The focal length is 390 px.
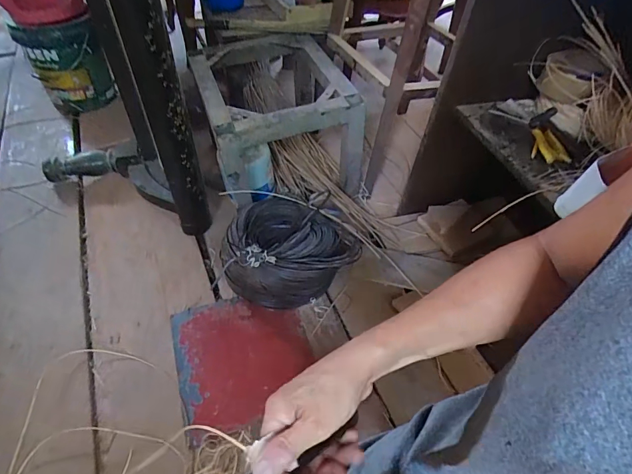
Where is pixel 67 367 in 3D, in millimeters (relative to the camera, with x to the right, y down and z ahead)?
(-546, 286, 859)

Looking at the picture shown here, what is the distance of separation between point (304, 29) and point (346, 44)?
15.5 cm

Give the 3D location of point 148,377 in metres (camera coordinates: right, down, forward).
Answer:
(-0.376, 0.315, 0.880)

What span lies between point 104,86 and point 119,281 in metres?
0.872

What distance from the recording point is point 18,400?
31.92 inches

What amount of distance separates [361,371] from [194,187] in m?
0.819

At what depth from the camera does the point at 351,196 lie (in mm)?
1205

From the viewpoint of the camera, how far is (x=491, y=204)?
1095 millimetres

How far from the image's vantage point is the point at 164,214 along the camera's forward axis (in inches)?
46.68

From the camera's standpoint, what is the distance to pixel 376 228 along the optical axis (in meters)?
1.090

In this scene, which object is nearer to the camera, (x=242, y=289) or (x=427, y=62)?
(x=242, y=289)

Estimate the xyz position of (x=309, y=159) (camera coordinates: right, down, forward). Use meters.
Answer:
(-0.021, -0.247, 1.246)

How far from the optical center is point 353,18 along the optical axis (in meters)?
1.469

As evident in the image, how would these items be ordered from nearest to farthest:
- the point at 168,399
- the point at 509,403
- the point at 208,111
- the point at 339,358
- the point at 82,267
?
the point at 509,403 < the point at 339,358 < the point at 168,399 < the point at 208,111 < the point at 82,267

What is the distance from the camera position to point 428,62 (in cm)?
164.9

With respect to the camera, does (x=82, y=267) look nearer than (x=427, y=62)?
Yes

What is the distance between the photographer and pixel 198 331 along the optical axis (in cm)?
95.2

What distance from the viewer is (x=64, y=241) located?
1113 millimetres

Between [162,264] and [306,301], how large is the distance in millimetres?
408

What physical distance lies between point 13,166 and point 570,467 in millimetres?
1604

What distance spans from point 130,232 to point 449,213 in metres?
0.916

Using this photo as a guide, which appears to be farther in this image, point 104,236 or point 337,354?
point 104,236

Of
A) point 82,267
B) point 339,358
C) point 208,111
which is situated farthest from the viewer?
point 82,267
